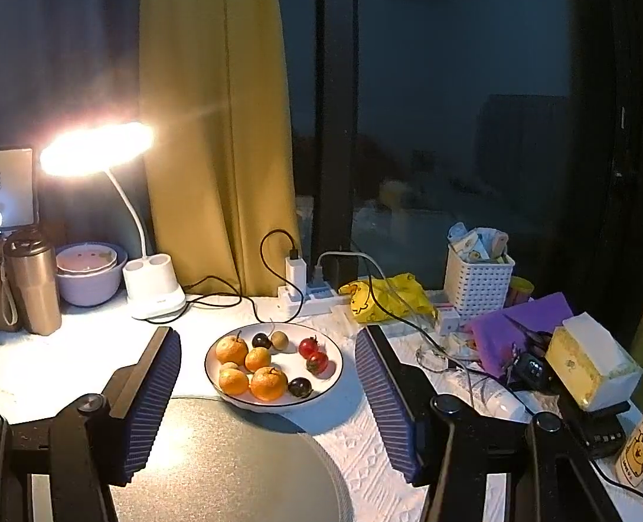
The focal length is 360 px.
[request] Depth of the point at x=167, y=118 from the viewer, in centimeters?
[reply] The depth is 49.2 centimeters.
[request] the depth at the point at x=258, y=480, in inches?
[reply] That's 12.2 inches.
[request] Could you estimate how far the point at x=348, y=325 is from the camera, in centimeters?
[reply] About 56.3 centimeters.
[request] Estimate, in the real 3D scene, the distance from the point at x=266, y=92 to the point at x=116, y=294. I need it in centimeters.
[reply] It comes to 45.7 centimeters.
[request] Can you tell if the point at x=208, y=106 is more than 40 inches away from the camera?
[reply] no
